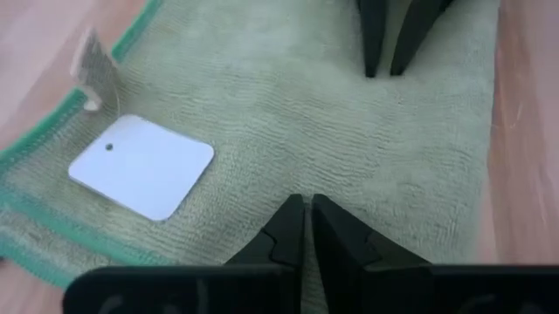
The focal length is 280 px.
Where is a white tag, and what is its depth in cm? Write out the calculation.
Location: (142, 164)
Opposite edges: (120, 203), (159, 125)
Size in pixels = sqrt((159 - 120)^2 + (203 - 125)^2) = 87 px
Actual size: about 3.8 cm
Depth = focal length * actual size / size in pixels = 280 * 3.8 / 87 = 12.2 cm
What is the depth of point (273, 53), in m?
0.146
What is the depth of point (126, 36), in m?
0.157
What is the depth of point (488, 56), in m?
0.136
